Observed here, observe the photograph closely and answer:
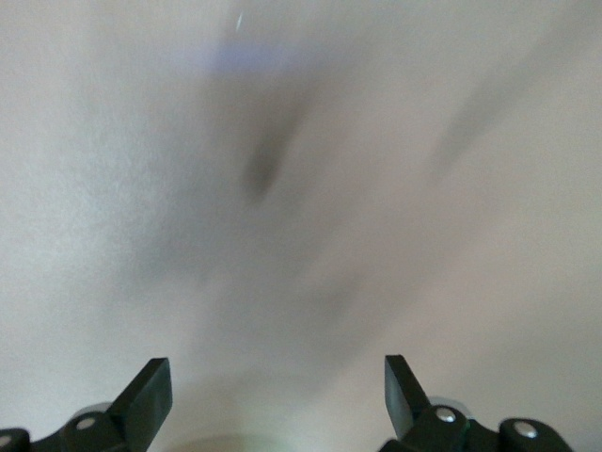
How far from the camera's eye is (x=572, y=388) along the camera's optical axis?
373 mm

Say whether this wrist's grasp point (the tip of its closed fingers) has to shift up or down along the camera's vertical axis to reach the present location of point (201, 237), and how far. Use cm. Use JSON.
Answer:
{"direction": "up", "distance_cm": 5.4}

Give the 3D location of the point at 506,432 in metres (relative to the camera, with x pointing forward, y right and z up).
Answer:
(0.095, 0.054, -0.054)

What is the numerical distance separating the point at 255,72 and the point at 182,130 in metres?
0.04

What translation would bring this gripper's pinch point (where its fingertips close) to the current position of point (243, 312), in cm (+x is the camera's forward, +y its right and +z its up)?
(8.5, -3.0, 0.2)

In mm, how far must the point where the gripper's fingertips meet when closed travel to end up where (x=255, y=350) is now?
118

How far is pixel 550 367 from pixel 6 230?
44.2cm

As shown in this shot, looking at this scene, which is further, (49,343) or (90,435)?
(49,343)

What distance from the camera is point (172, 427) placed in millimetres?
322

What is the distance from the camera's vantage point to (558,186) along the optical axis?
220 mm

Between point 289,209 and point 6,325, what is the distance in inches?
7.75

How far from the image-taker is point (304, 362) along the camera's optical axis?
0.953 ft

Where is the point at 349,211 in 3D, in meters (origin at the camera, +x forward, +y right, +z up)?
(0.212, 0.027, 0.009)

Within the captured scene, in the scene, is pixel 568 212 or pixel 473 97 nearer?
pixel 473 97

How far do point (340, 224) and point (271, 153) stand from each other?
0.200ft

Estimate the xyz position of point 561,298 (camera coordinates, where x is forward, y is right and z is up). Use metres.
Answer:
(0.285, 0.204, -0.056)

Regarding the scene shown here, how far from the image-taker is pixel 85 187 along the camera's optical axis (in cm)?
18.4

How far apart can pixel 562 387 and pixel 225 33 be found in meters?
0.44

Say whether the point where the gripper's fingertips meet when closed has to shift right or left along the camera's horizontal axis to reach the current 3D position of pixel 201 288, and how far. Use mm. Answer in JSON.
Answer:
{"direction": "left", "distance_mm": 54}

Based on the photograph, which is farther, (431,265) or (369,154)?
(431,265)

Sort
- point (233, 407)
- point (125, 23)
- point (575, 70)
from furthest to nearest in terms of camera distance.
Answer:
1. point (233, 407)
2. point (575, 70)
3. point (125, 23)

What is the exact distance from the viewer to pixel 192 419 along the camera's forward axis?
31.9cm

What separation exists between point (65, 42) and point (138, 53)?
2.8 centimetres

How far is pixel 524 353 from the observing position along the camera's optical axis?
32.4 centimetres

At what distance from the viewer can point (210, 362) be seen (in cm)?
27.6

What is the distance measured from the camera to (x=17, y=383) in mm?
264

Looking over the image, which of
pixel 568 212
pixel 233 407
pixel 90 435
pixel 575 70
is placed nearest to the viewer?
pixel 90 435
